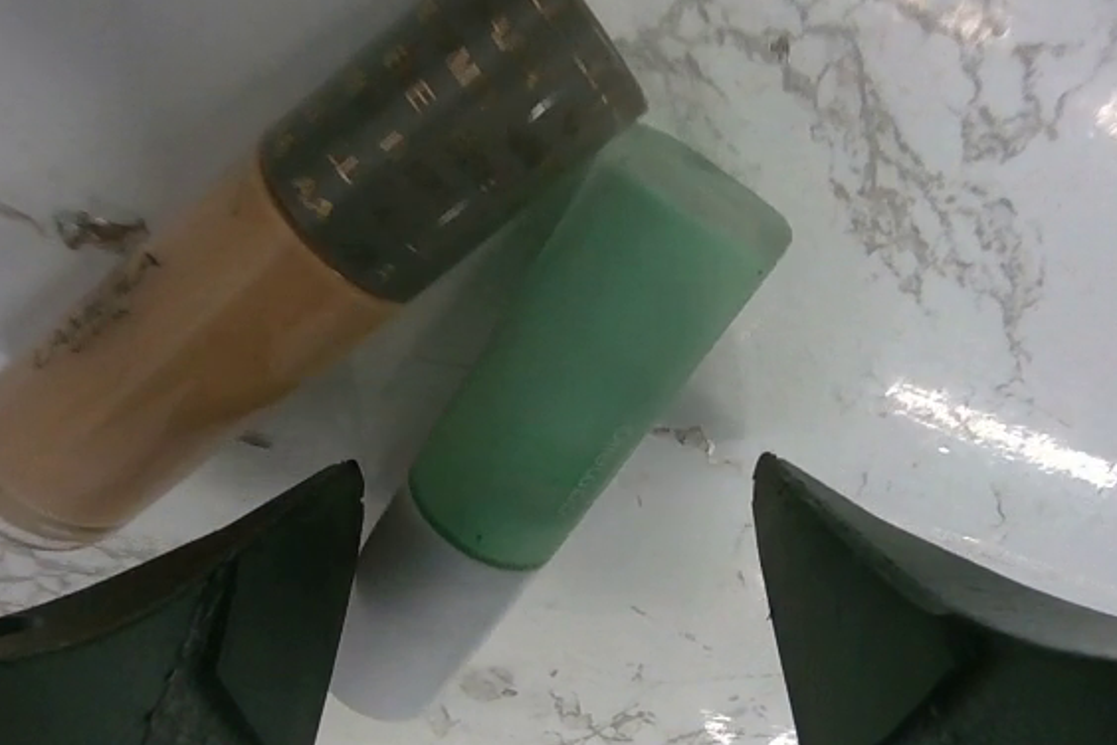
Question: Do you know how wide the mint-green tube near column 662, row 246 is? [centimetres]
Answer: Somewhere near 3 cm.

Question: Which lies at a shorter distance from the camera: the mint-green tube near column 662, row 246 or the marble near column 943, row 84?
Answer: Pretty sure it's the mint-green tube.

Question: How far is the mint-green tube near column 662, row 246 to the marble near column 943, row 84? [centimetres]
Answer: 6 cm or so.

